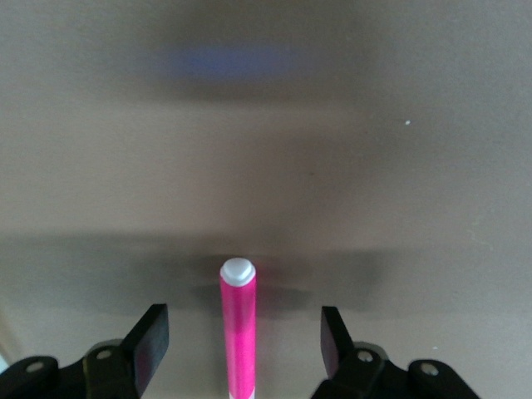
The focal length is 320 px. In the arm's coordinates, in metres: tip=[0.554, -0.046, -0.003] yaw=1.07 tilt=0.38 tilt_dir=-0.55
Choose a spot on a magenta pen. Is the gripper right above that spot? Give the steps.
Magenta pen: pixel (238, 333)
Spot straight below the gripper: (246, 317)
Offset right in the picture ≈ -0.003 m
Offset up in the picture ≈ 0.001 m
Picture right, in the arm's axes = (cos(yaw), sin(yaw)) = (cos(1.07), sin(1.07)) = (0.480, 0.877)
Picture up, in the arm's axes = (-sin(yaw), cos(yaw)) = (-0.877, 0.480)
Move = offset right * picture right + offset up * picture up = -0.003 * (0.480, 0.877) + 0.001 * (-0.877, 0.480) = (-0.002, -0.002) m
Goal = tip + move = (0.554, -0.046) + (-0.002, -0.002) = (0.552, -0.048) m
Length of the move = sqrt((-0.002)^2 + (-0.002)^2) = 0.003 m
Lined up (within 0.02 m)? 0.003 < 0.02, so yes
